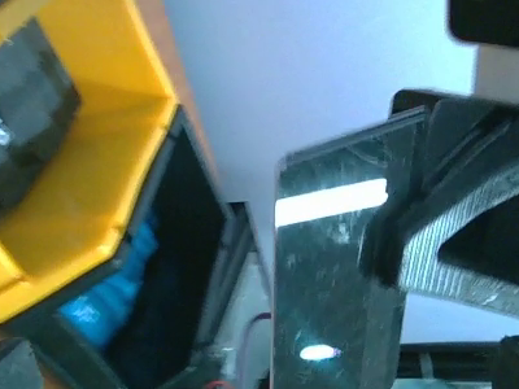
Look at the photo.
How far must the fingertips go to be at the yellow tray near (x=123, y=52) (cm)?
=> The yellow tray near (x=123, y=52) lies roughly 27 centimeters from the fingertips.
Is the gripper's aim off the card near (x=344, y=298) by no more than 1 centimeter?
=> no
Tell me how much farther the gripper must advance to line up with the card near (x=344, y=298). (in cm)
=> Only counting the approach direction, the card near (x=344, y=298) is forward of the fingertip plane by 3 centimeters.
